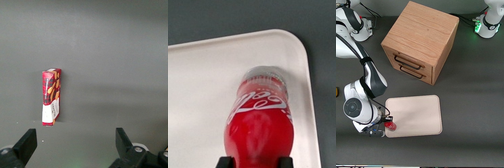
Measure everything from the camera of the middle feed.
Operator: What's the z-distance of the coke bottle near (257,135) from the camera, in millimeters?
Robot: 153
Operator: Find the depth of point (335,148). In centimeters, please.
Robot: 29.6
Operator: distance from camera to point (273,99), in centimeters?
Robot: 18.6
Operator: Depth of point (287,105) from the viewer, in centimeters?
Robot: 19.2
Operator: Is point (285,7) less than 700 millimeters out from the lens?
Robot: Yes
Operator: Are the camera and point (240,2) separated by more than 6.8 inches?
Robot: Yes
